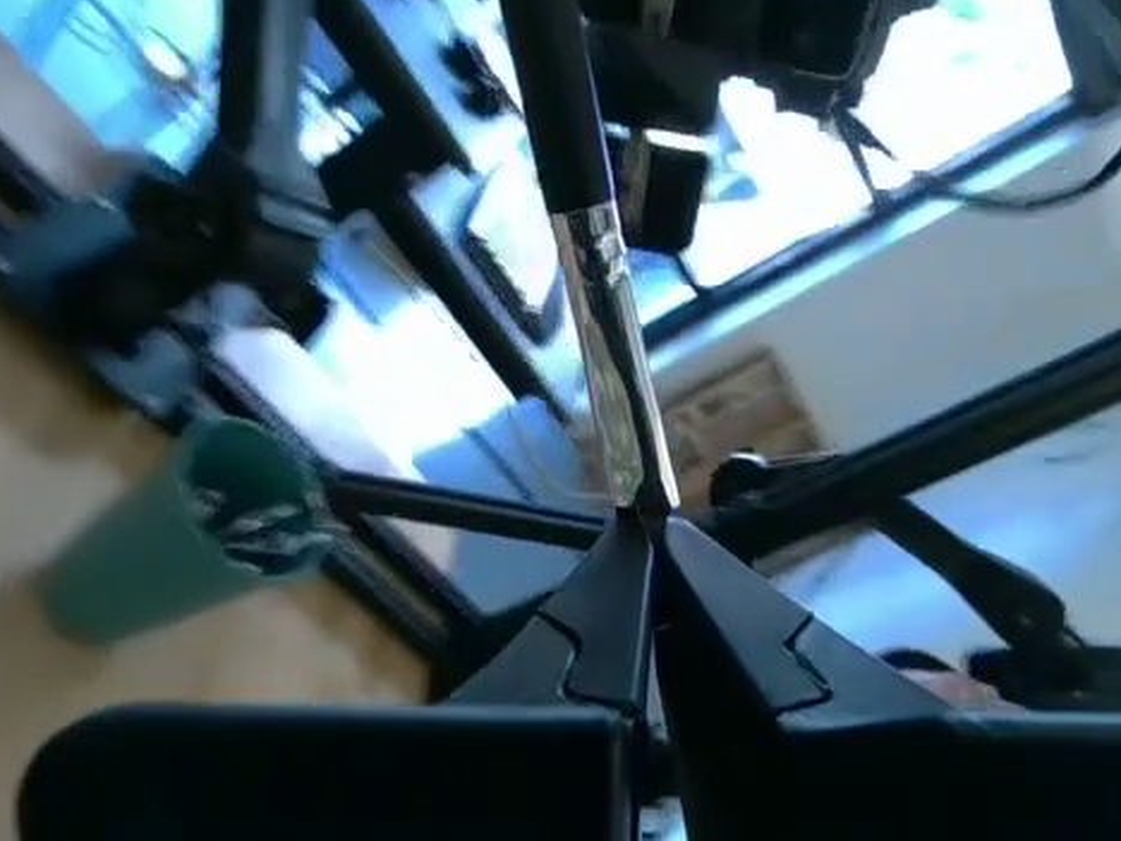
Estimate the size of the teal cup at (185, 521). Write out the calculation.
True span ≈ 13.3 cm
Endpoints: (51, 568), (316, 477)
Span in pixels = sqrt((316 - 51)^2 + (568 - 477)^2) = 280 px
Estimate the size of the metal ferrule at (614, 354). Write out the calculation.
True span ≈ 4.1 cm
Endpoints: (583, 210), (649, 512)
Span in pixels = sqrt((649 - 583)^2 + (512 - 210)^2) = 309 px
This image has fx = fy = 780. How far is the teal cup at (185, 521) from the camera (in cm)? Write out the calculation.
Distance from the camera = focal length * true span / span in pixels = 780 * 13.3 / 280 = 37.0 cm
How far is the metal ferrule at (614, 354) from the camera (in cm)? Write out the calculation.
Distance from the camera = focal length * true span / span in pixels = 780 * 4.1 / 309 = 10.3 cm
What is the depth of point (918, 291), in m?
3.054
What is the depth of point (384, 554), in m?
0.620
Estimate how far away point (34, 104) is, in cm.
51.7
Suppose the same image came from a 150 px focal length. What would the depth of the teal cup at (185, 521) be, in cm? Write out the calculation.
Distance from the camera = focal length * true span / span in pixels = 150 * 13.3 / 280 = 7.1 cm
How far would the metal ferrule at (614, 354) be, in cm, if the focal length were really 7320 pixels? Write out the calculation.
Distance from the camera = focal length * true span / span in pixels = 7320 * 4.1 / 309 = 97.1 cm
